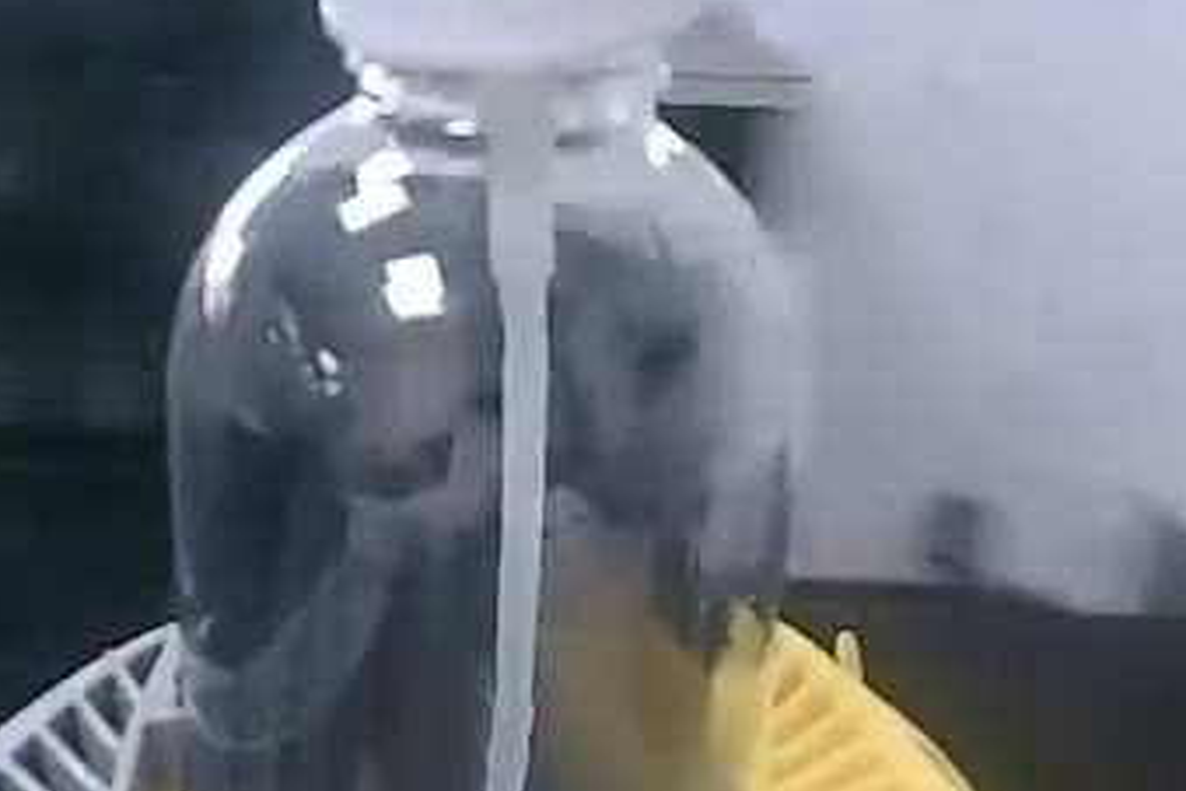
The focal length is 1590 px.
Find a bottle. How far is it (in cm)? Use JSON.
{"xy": [481, 376], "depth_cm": 9.3}
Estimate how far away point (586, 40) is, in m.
0.088
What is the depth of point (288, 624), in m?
0.100
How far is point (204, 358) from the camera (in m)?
0.102
